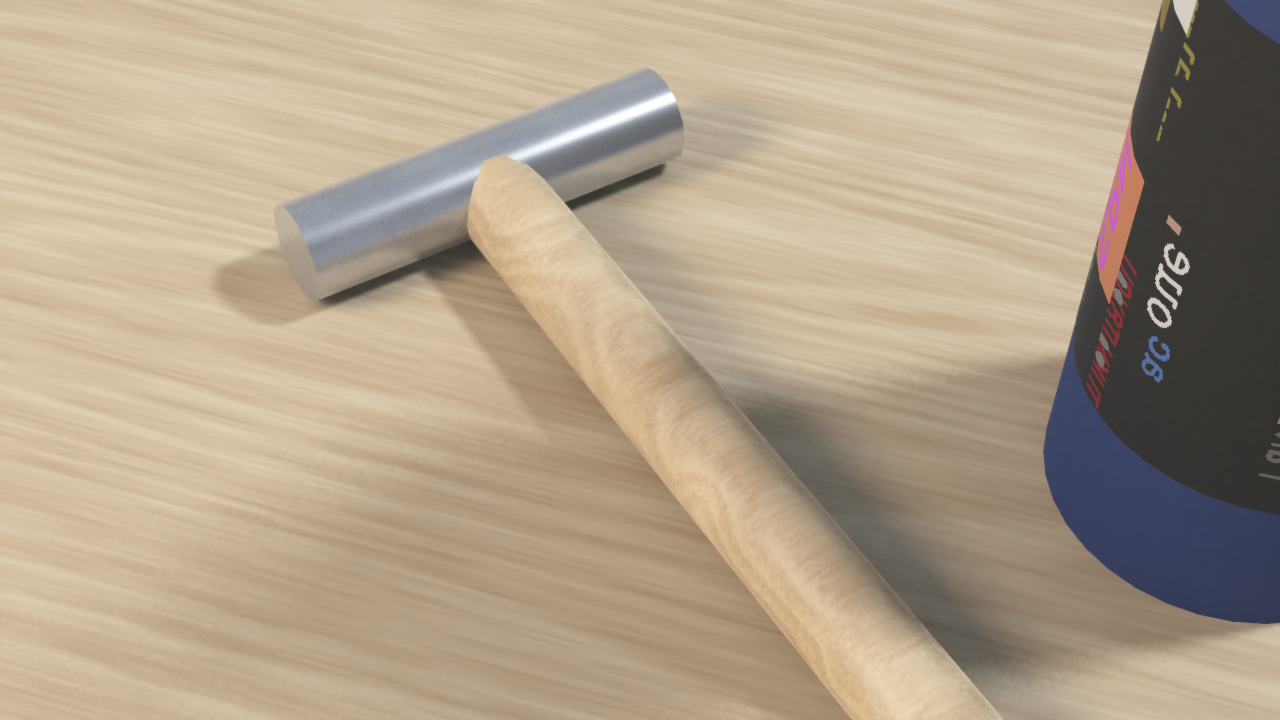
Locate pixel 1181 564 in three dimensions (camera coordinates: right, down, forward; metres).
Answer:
(0.122, 0.046, 0.451)

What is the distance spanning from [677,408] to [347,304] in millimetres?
104

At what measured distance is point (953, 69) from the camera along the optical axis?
59.1 cm

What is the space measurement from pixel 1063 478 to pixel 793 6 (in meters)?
0.200

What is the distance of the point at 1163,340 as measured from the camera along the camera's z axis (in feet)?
1.363

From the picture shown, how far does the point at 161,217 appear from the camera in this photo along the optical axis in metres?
0.540

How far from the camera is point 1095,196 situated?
555 millimetres

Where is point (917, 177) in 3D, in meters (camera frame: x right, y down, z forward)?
(0.078, -0.051, 0.559)

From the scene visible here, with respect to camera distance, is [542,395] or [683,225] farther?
[683,225]

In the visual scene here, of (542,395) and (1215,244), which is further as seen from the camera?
(542,395)

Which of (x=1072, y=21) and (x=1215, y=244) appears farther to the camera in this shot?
(x=1072, y=21)

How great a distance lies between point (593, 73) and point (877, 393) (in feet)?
0.472

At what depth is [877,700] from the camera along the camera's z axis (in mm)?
418

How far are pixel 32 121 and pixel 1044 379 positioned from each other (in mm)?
290

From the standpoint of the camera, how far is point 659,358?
47.5cm

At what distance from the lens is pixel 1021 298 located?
528mm

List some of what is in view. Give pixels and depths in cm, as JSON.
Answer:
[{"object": "hammer", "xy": [635, 367], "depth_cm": 47.5}]

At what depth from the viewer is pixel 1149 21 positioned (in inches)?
23.99
